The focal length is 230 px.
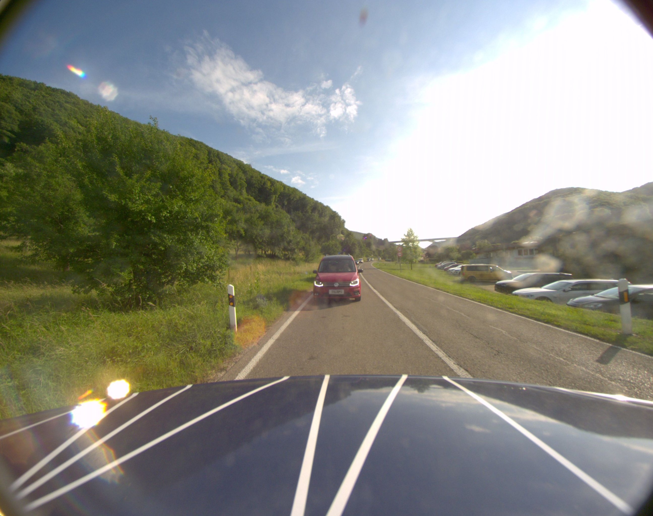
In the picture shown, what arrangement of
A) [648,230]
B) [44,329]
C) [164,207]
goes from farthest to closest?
[648,230], [164,207], [44,329]

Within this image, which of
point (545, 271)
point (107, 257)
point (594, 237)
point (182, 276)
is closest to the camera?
point (107, 257)

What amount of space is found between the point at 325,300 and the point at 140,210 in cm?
630

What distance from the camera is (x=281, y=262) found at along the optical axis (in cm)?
3519

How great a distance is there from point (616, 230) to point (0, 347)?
3969 cm

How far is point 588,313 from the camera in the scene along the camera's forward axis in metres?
7.91

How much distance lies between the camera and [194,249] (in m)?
7.54

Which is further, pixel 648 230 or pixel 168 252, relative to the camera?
pixel 648 230

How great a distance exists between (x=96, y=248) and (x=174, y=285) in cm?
239

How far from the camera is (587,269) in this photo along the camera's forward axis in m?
26.8

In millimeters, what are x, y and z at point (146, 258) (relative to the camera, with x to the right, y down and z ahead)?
(-6595, -59, 8326)

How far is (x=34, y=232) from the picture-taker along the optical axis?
41.2ft

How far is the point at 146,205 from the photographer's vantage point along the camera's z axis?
721 centimetres

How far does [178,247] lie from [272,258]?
28.8 m

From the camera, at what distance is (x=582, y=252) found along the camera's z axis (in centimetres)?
2524

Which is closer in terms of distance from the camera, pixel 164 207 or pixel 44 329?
pixel 44 329

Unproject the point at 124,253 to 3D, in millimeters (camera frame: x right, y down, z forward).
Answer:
(-6339, -222, 7156)

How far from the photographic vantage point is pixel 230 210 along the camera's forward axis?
2898 cm

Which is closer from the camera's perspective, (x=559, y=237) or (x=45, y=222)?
(x=45, y=222)

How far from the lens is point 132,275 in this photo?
672 centimetres

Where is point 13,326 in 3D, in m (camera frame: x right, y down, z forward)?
(-6.92, 1.45, 5.05)

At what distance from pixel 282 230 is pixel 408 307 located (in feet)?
97.9

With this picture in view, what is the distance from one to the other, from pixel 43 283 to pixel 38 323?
9119 mm
